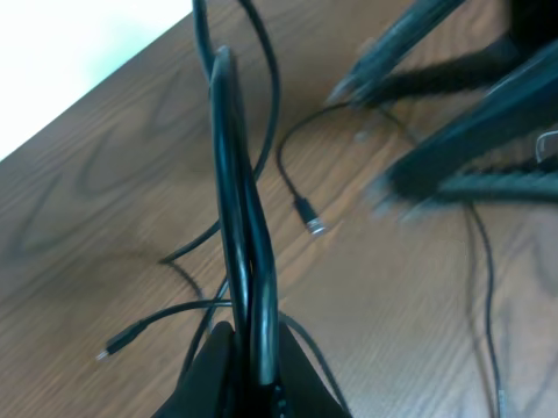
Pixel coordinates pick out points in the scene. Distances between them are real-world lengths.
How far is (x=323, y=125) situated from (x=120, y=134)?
0.25 meters

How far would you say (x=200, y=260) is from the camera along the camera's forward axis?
0.39 metres

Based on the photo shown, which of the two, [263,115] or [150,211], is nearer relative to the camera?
[150,211]

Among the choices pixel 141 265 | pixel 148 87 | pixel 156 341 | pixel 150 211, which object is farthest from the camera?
pixel 148 87

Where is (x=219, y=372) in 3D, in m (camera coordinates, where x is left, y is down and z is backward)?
(0.011, 0.029, -0.066)

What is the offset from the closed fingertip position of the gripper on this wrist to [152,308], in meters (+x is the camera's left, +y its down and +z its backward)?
(0.116, 0.063, -0.265)

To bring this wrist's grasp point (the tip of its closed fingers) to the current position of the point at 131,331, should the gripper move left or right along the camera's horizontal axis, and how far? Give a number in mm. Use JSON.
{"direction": "left", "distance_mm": 132}

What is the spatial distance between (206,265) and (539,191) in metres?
0.32

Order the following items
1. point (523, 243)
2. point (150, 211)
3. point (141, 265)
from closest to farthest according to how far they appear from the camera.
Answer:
1. point (141, 265)
2. point (150, 211)
3. point (523, 243)

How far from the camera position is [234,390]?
0.234 feet

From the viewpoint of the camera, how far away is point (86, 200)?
0.40 metres

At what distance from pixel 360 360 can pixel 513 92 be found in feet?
1.05

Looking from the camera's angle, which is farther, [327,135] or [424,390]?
[327,135]

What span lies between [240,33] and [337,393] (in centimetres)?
46.9

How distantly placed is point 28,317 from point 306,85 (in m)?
0.41

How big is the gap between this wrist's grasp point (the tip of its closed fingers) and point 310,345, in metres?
0.29

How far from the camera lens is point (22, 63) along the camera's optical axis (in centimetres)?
36.9

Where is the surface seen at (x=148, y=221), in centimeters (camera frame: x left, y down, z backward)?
(14.1, 1.3, -39.8)

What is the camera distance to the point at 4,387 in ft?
1.04

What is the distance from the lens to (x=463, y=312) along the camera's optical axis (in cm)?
39.1

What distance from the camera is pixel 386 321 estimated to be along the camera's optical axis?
1.244 ft

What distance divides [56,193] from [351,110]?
36.7 centimetres

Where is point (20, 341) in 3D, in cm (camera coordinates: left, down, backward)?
(24.2, 12.5, -33.4)

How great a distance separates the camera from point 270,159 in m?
0.45

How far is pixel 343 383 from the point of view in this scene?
13.81 inches

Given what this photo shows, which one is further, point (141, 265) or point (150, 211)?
point (150, 211)

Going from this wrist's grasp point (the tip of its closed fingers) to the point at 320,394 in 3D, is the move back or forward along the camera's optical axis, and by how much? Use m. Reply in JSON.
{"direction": "back", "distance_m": 0.033}
